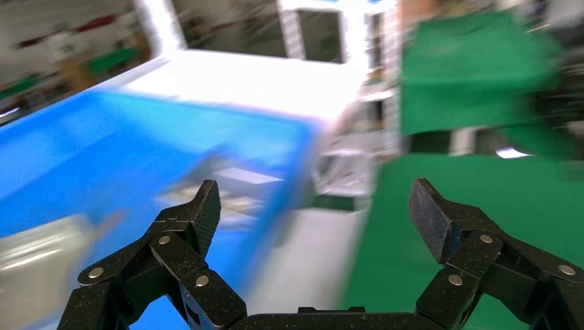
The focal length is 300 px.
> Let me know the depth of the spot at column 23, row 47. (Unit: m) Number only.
3.60
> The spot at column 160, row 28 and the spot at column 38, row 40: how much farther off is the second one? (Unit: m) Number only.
2.75
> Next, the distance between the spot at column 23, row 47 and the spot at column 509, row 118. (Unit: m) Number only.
4.95
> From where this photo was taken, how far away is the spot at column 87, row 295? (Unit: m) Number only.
0.08
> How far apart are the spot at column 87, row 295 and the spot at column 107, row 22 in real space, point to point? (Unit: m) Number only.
5.17
